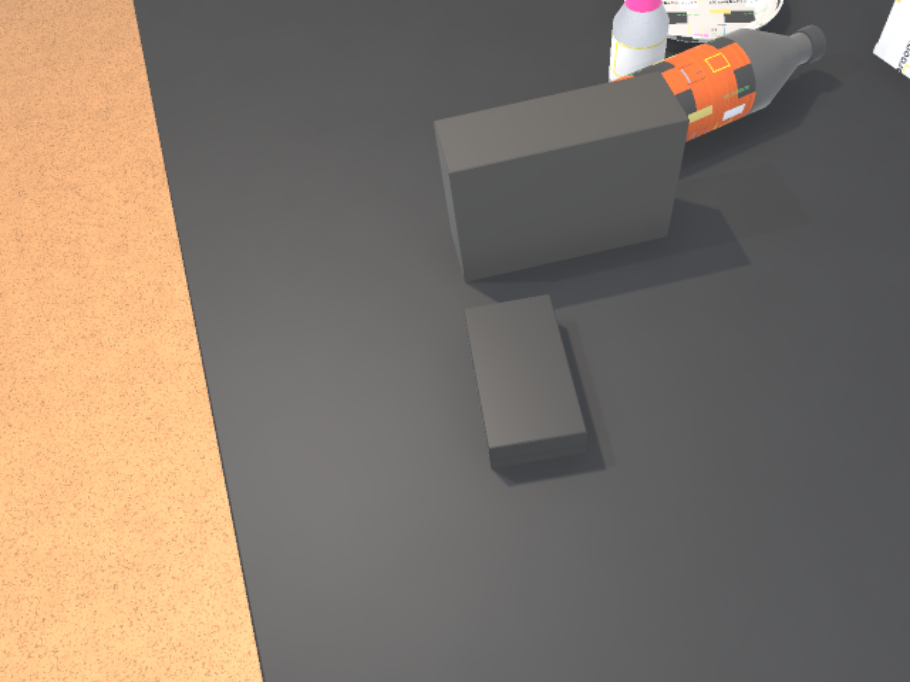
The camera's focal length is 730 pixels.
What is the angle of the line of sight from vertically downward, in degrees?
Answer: ~35 degrees
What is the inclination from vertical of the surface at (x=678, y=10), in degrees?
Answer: ~90 degrees
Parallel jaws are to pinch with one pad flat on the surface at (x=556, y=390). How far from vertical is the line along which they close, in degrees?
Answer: ~0 degrees
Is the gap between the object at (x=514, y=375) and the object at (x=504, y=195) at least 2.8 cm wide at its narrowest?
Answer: yes
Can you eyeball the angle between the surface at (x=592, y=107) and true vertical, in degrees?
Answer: ~90 degrees
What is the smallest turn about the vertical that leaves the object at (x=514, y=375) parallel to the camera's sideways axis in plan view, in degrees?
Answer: ~82 degrees
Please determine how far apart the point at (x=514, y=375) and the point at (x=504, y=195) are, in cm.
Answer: ~12.6 cm
